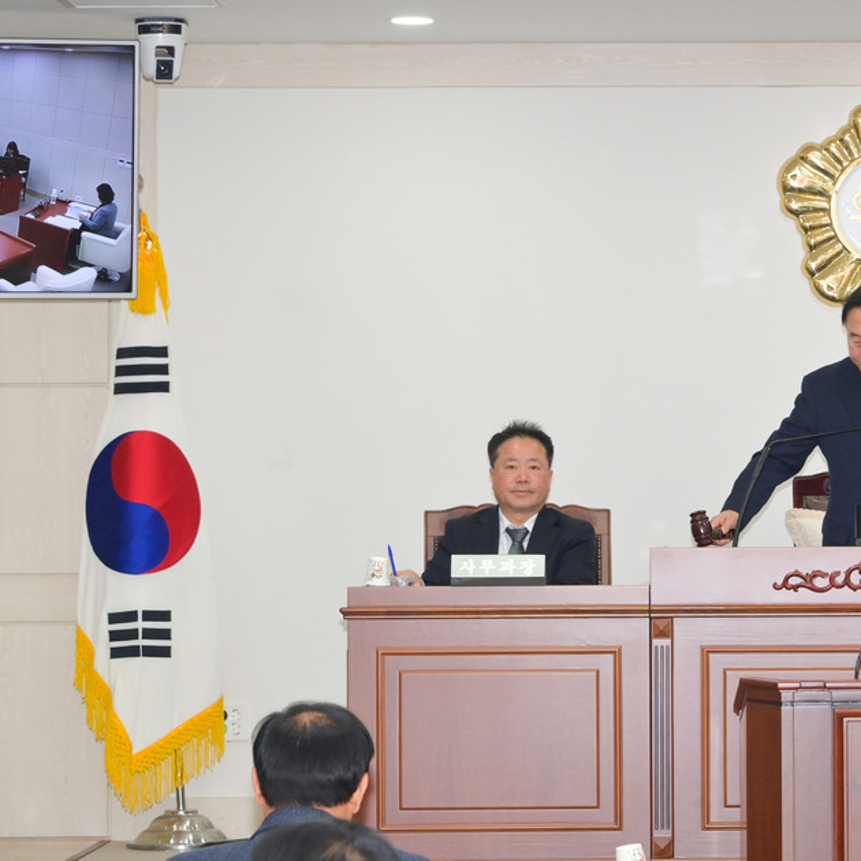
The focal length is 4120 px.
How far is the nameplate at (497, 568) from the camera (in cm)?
1077.0
